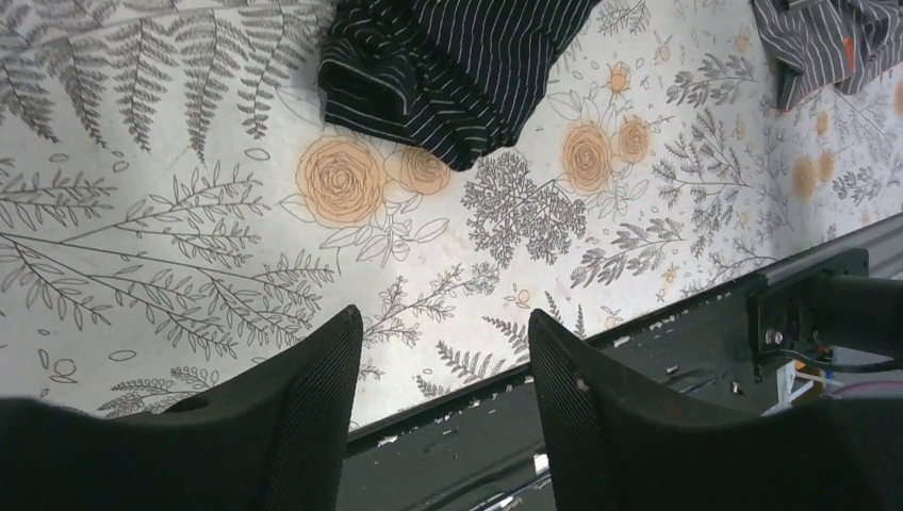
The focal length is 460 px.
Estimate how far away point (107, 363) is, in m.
0.16
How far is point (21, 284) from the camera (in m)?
0.15
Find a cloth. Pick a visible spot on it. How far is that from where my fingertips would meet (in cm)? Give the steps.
Where the fingertips would meet: at (446, 318), depth ≈ 14.9 cm
Cloth: at (437, 64), depth ≈ 19.0 cm
Forward = object depth − fingertip depth = 19.0 − 14.9 = 4.1 cm
Right of the fingertips ≈ -0.5 cm
Down from the fingertips ≈ -10.1 cm
Total distance = √(forward² + right² + down²) = √(4.1² + (-0.5)² + (-10.1)²) = 10.9 cm
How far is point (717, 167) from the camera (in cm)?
33.4
